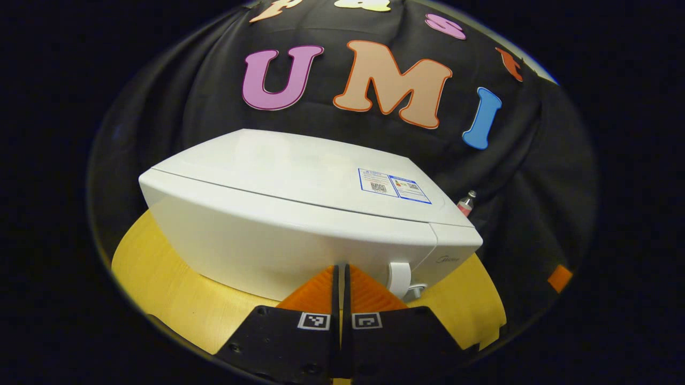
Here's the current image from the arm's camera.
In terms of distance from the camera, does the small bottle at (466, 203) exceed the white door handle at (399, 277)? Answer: Yep.
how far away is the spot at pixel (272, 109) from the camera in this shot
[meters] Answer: The depth of the spot at pixel (272, 109) is 0.491 meters.
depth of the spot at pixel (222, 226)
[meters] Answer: From where the picture was taken, the spot at pixel (222, 226) is about 0.113 meters away.
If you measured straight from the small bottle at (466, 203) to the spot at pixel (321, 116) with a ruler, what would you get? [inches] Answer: As the crow flies, the small bottle at (466, 203) to the spot at pixel (321, 116) is 22.5 inches.
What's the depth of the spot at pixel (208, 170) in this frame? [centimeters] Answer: In this image, the depth of the spot at pixel (208, 170) is roughly 13.6 centimeters.
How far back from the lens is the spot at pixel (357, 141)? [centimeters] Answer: From the lens, the spot at pixel (357, 141) is about 52.9 centimeters away.
